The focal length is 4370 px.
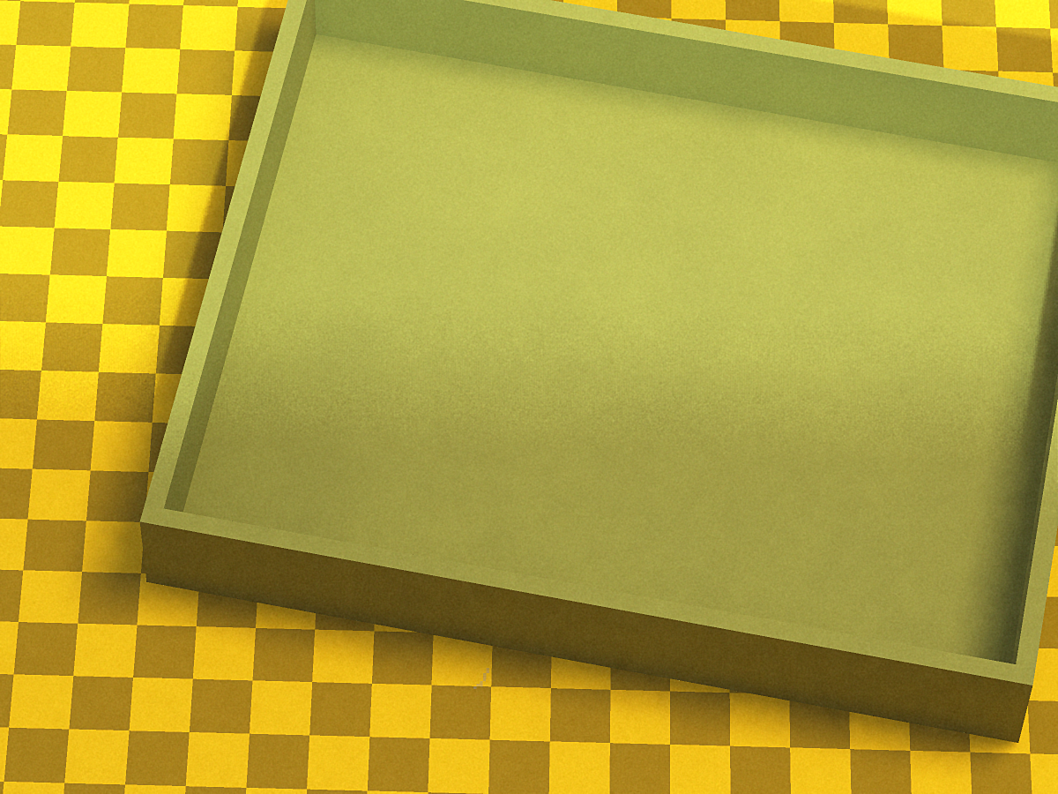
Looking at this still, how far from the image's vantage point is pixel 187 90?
3.265ft

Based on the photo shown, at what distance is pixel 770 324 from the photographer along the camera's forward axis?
3.155 ft

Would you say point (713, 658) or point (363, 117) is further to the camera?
point (363, 117)

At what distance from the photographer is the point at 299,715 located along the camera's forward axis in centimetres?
91.2

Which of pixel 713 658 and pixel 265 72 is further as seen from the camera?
pixel 265 72

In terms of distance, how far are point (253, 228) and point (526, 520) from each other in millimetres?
91

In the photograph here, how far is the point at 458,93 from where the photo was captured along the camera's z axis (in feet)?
3.256

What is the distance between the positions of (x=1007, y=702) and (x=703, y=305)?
0.121m

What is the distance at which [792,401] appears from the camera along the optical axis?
3.121ft

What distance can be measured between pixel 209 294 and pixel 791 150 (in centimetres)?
14.1

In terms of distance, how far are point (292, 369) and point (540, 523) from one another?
0.217 ft

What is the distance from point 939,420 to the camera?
37.38 inches

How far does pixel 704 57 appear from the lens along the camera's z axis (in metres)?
0.979

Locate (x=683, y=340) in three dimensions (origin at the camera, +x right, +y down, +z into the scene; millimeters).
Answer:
(34, -12, 959)

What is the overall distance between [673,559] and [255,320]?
108mm

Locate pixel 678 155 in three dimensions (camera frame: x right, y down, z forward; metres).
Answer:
(0.034, -0.054, 0.985)

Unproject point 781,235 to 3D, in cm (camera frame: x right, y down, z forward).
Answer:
(5.6, -3.6, 97.4)

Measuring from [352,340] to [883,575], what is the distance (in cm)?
12.8

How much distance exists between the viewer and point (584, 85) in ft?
3.263

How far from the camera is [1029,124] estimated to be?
976 millimetres
